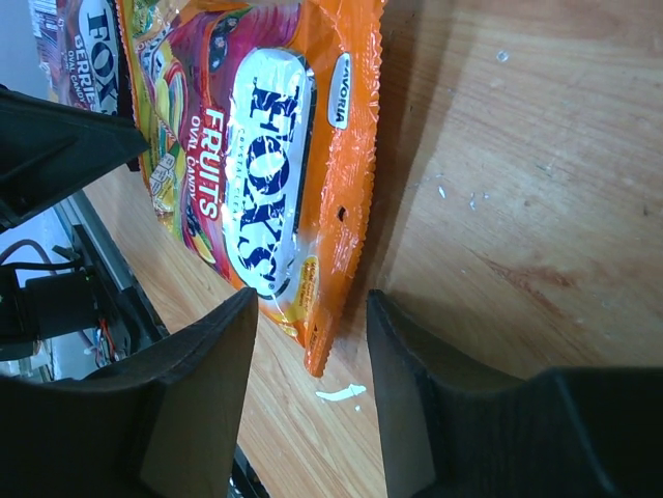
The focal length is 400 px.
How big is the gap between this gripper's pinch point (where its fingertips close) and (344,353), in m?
0.036

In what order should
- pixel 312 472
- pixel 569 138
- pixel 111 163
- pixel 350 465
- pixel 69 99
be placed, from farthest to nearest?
pixel 69 99 > pixel 111 163 > pixel 312 472 > pixel 350 465 > pixel 569 138

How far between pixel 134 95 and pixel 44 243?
52.8cm

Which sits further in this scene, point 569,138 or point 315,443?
point 315,443

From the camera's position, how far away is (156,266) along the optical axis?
31.9 cm

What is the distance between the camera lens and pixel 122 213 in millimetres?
362

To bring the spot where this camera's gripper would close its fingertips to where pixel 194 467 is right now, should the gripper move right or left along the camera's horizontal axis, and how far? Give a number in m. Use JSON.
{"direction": "left", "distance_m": 0.020}

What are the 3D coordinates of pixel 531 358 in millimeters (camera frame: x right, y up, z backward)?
(58, -32, -113)

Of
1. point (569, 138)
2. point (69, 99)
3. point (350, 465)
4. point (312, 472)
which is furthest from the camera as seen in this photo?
point (69, 99)

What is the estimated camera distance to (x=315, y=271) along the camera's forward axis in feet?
0.522

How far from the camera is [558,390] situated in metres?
0.033

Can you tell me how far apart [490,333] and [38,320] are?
0.414m

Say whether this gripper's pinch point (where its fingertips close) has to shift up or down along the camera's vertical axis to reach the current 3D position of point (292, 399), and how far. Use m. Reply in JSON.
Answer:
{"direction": "down", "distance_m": 0.059}

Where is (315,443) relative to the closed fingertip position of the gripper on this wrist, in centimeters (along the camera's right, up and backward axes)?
(0.0, -7.7, -4.7)

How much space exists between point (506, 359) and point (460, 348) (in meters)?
0.015

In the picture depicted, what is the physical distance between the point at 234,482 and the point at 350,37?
284 millimetres

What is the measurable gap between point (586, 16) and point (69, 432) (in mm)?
126

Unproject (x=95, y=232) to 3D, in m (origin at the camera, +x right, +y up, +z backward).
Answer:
(-0.260, 0.015, -0.446)

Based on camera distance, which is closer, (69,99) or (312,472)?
(312,472)

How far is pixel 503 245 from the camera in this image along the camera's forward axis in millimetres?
114

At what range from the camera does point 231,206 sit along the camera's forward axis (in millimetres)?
164

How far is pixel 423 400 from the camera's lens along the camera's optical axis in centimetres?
6.5

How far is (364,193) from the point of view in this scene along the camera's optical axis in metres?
0.133

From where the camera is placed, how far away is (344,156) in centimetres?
13.5

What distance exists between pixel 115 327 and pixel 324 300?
32.3 cm

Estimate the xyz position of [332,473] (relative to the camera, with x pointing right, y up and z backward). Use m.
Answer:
(0.002, -0.108, -0.190)

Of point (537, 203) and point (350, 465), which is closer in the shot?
point (537, 203)
